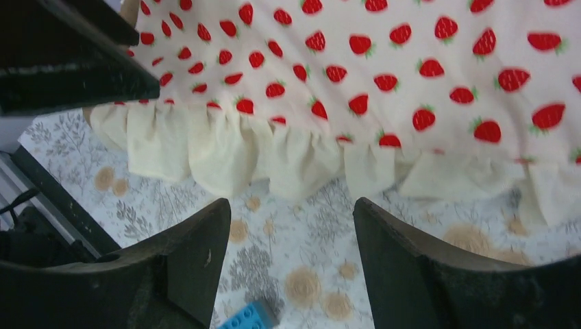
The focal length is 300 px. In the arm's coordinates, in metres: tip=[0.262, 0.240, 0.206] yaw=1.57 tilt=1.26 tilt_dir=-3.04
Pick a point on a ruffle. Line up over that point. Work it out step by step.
Ruffle: at (223, 147)
Where the gripper would land: (348, 246)
Offset right in the image ~ -0.094 m
Offset up in the image ~ 0.081 m
Image right, in the arm's axes = (cos(yaw), sin(yaw)) = (cos(1.57), sin(1.57)) = (0.001, 1.000)
Image up, in the arm's axes = (-sin(yaw), cos(yaw)) = (-1.000, 0.001)
Move = offset right * image right + offset up * image up = -0.094 * (0.001, 1.000) + 0.081 * (-1.000, 0.001) = (-0.081, -0.094) m
New position = tip + move = (0.262, 0.240) + (-0.081, -0.094) = (0.181, 0.146) m
Length of the move = sqrt((-0.081)**2 + (-0.094)**2) = 0.124 m
Lined up before the move (within 0.02 m)? 0.124 >= 0.02, so no
